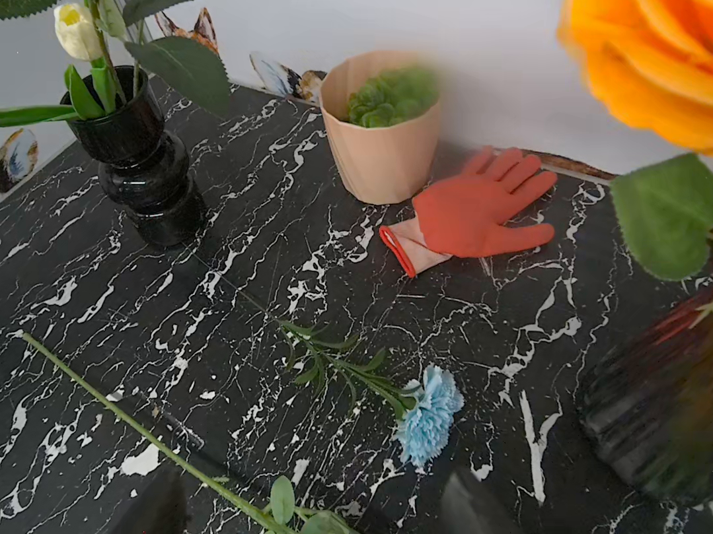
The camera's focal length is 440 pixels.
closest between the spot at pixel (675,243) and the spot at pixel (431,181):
The spot at pixel (675,243)
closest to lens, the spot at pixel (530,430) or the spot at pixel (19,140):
The spot at pixel (530,430)
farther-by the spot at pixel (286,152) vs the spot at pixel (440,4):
10.9 cm
